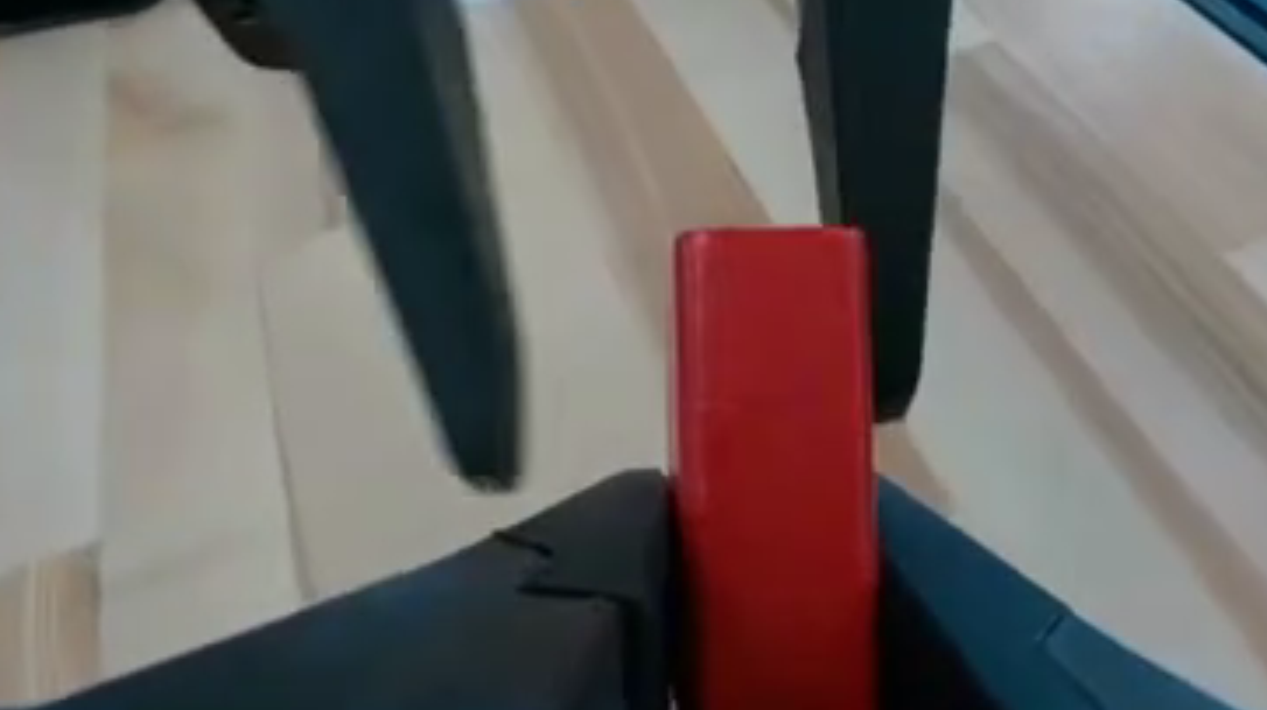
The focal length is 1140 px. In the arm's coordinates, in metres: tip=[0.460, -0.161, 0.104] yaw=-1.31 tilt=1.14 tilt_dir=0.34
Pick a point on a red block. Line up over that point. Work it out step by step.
Red block: at (771, 285)
Where the gripper would land: (742, 531)
Offset right in the image ≈ 0.006 m
Offset up in the image ≈ -0.002 m
Image right, in the arm's axes = (cos(yaw), sin(yaw)) = (cos(-1.31), sin(-1.31)) = (0.258, -0.966)
Image up, in the arm's axes = (-sin(yaw), cos(yaw)) = (0.966, 0.258)
Move = offset right × image right + offset up × image up = 0.006 × (0.258, -0.966) + (-0.002) × (0.966, 0.258) = (0.000, -0.006) m
Target = tip + move = (0.460, -0.161) + (0.000, -0.006) = (0.460, -0.167) m
Length of the move = √(0.000² + (-0.006)²) = 0.006 m
Lined up already (within 0.02 m)? 0.006 < 0.02, so yes
